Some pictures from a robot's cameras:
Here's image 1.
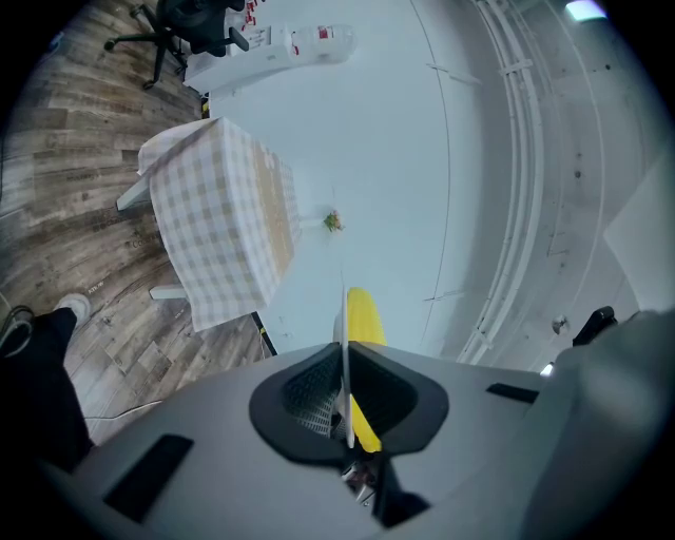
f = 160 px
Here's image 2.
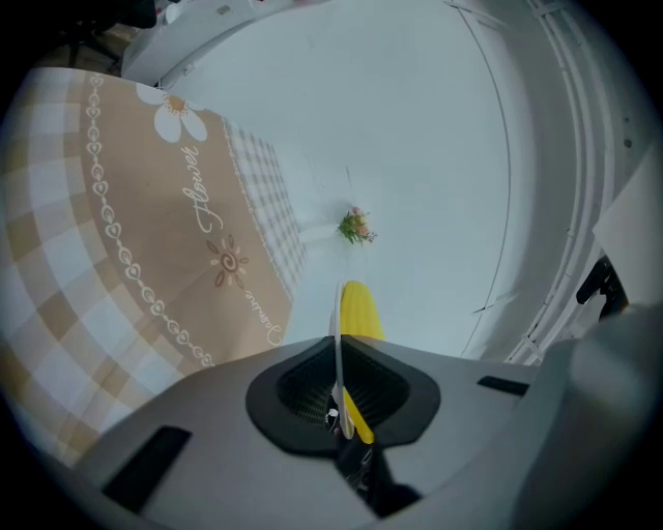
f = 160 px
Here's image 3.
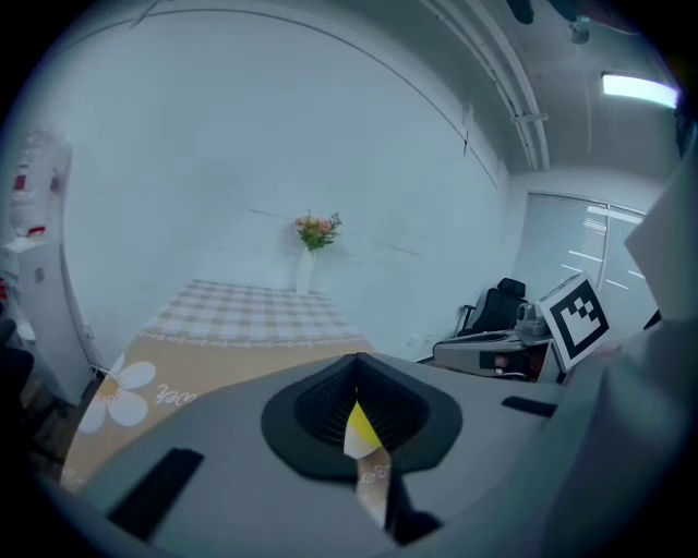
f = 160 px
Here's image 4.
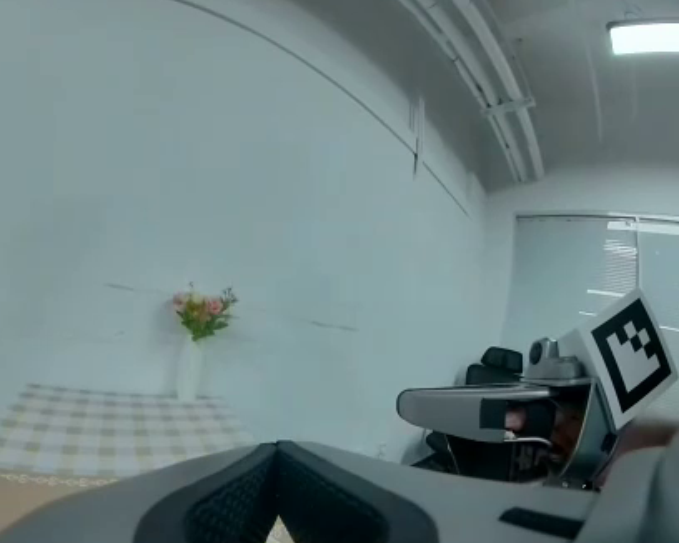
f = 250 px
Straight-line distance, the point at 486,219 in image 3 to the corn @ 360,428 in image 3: 84 in.
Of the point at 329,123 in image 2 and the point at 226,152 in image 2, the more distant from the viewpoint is the point at 329,123 in image 2.
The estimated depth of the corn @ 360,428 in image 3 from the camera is 8 in.
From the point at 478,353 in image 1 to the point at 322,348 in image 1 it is 109 in.
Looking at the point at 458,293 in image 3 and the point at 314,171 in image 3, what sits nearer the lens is the point at 314,171 in image 3.
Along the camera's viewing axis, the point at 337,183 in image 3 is 27 in out.
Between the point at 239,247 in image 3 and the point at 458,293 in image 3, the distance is 72 in.
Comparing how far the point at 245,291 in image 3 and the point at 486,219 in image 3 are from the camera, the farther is the point at 486,219 in image 3.
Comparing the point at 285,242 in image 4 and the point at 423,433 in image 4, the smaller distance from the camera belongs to the point at 285,242 in image 4.
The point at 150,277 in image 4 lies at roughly 23 in from the camera.
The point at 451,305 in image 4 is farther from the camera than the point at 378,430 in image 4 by 23 in.
